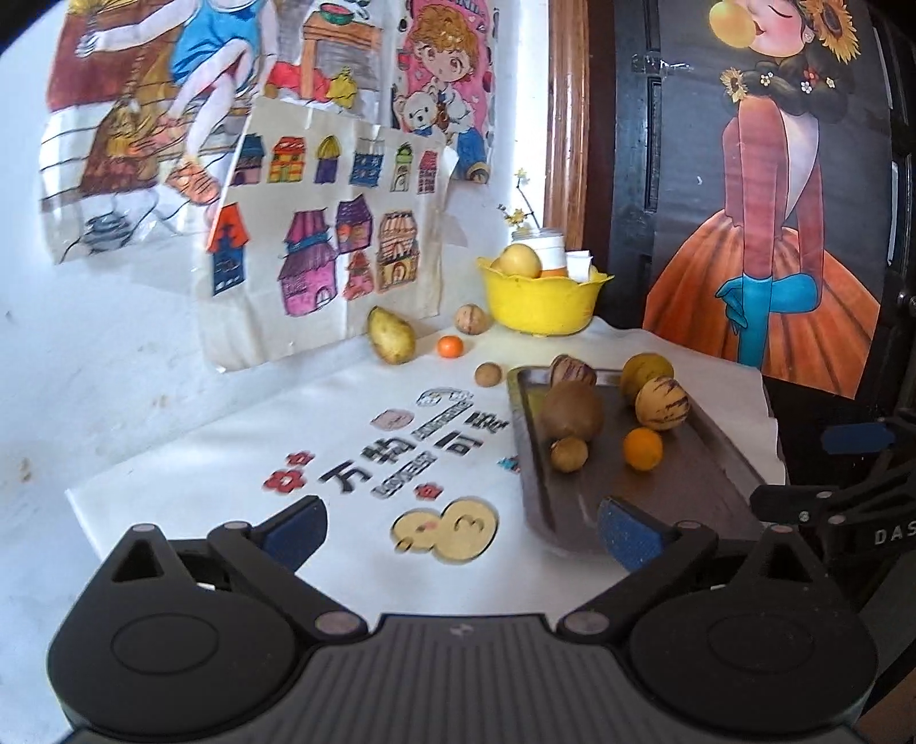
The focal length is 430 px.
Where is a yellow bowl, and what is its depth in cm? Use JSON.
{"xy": [551, 305], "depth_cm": 58.0}
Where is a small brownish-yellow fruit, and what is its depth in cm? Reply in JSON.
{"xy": [567, 453], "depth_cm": 30.7}
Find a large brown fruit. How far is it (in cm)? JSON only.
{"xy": [573, 411], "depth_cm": 33.4}
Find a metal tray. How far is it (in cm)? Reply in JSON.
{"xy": [704, 481], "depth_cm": 30.2}
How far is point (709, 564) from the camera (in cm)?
7.6
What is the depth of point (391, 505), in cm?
27.5
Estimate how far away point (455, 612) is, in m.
0.198
